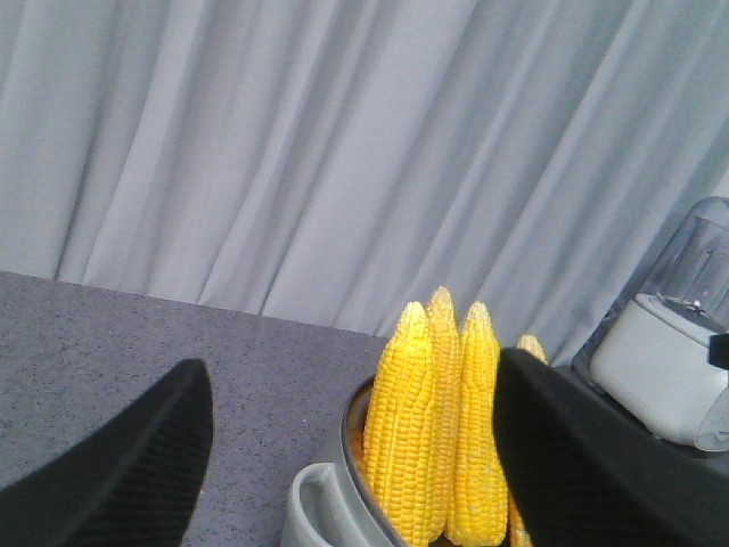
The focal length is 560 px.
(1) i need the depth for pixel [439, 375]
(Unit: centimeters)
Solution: Its depth is about 41.0 centimeters.
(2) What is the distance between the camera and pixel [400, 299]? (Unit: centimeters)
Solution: Pixel [400, 299] sits about 80.7 centimeters away.
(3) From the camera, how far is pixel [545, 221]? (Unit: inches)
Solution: Roughly 32.7 inches.
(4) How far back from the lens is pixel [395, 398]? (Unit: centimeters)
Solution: Depth: 36.5 centimeters.
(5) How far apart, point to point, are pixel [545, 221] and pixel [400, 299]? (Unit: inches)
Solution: ~9.5 inches
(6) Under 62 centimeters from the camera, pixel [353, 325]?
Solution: nope
